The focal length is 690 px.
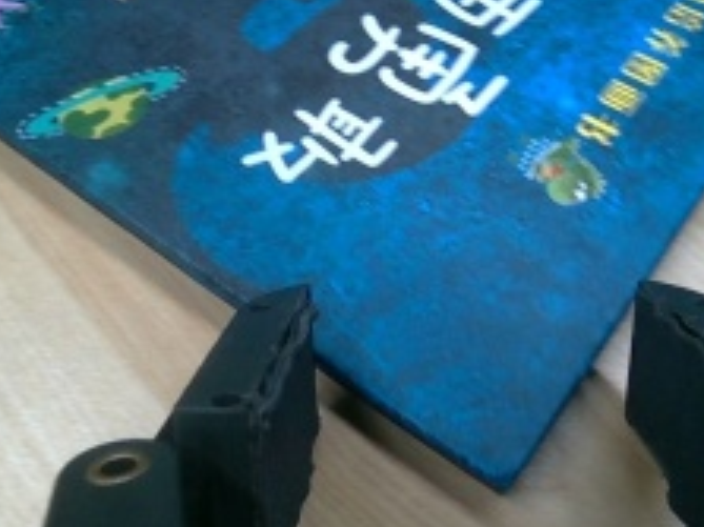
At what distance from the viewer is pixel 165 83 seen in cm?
13.7

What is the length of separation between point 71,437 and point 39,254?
1.49 inches

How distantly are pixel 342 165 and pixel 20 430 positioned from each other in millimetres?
68

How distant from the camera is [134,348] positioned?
12.1 cm

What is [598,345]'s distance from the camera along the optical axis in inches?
3.73

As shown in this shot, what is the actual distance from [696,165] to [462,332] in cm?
5.5

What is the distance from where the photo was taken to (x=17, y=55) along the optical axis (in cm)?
14.7

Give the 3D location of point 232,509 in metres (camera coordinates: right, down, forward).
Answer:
(-0.011, 0.024, 0.066)

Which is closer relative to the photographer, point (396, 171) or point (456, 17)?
point (396, 171)

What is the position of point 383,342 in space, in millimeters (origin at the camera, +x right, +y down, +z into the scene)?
(5, 11, 98)

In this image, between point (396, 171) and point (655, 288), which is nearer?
point (655, 288)

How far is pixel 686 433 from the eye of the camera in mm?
73

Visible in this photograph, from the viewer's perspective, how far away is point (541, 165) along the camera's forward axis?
0.379 ft

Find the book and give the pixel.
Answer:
(443, 146)

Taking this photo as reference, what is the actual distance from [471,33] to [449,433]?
0.084 meters

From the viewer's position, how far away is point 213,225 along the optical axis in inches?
4.45

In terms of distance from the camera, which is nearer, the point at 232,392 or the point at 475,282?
the point at 232,392

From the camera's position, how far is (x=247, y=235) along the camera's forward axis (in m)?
0.111
